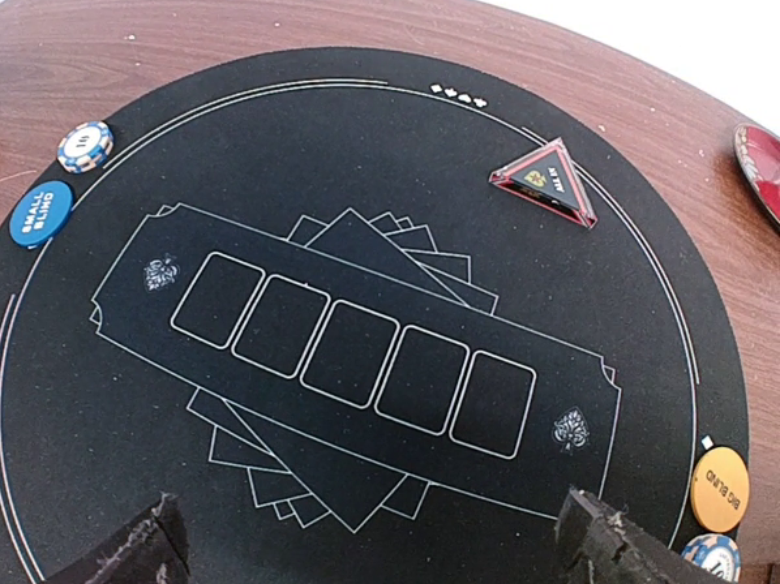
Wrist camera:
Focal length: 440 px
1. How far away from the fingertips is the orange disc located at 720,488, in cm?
21.3 centimetres
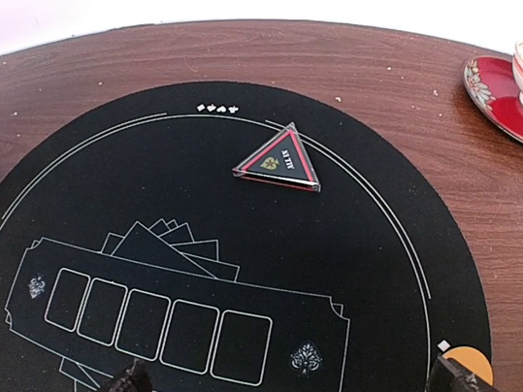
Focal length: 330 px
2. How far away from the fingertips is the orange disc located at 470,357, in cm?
16.0 centimetres
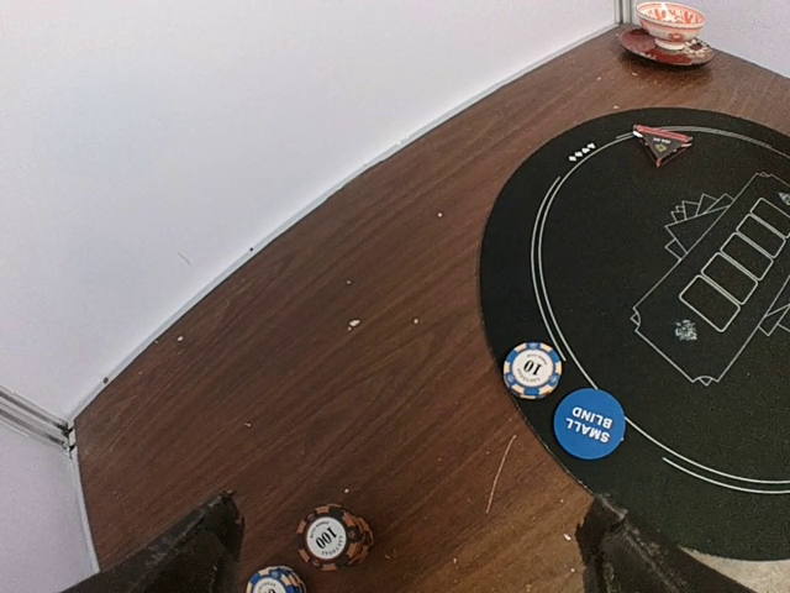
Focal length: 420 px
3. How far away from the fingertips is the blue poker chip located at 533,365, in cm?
20.2 centimetres
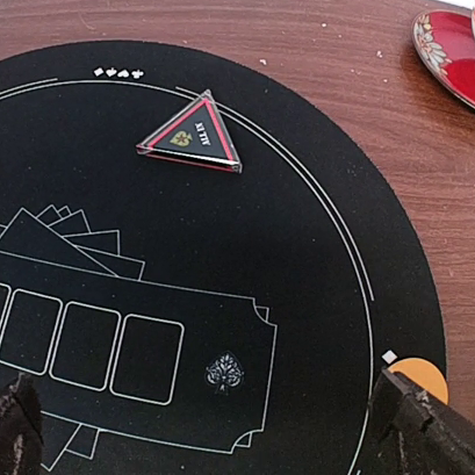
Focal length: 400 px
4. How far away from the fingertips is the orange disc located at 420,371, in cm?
16.0 centimetres
